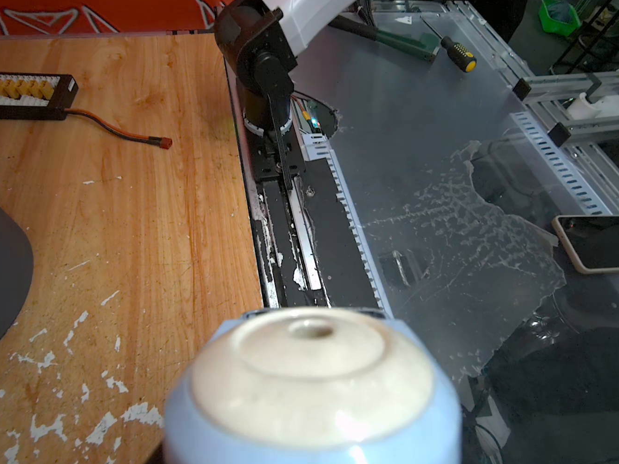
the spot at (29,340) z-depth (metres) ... 0.288
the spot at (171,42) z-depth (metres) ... 0.530
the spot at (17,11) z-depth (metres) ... 0.519
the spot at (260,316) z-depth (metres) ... 0.077
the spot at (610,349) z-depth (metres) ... 0.341
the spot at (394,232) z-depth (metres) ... 0.387
